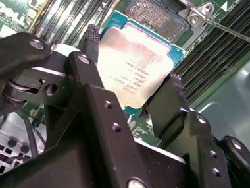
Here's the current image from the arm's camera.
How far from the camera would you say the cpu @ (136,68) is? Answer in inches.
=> 5.7 in.
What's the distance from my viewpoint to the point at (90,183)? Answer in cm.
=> 6.6 cm.
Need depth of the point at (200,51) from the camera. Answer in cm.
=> 22.5 cm.
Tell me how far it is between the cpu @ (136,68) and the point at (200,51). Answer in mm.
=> 103 mm.
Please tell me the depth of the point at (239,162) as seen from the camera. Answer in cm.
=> 10.8 cm.
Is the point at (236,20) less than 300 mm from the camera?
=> Yes.
